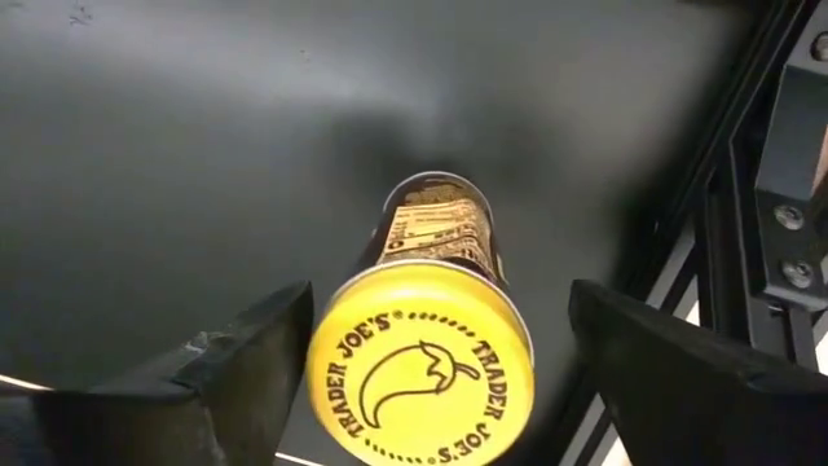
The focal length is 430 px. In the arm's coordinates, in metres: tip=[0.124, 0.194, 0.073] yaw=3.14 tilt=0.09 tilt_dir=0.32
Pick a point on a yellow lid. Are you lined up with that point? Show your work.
Yellow lid: pixel (421, 366)
Where the gripper would land: (453, 303)
Gap right in the image ≈ -0.006 m
Gap up in the image ≈ 0.001 m
Image right, in the arm's axes = (cos(yaw), sin(yaw)) = (cos(3.14), sin(3.14)) = (-1.000, 0.002)
Image up, in the arm's axes = (-sin(yaw), cos(yaw)) = (-0.002, -1.000)
Move = gap right × image right + gap up × image up = -0.006 × (-1.000, 0.002) + 0.001 × (-0.002, -1.000) = (0.006, -0.001) m
Target = tip + move = (0.124, 0.194) + (0.006, -0.001) = (0.130, 0.193) m
Length of the move = √(0.006² + (-0.001)²) = 0.006 m
Lined up (within 0.02 m)? 0.006 < 0.02, so yes
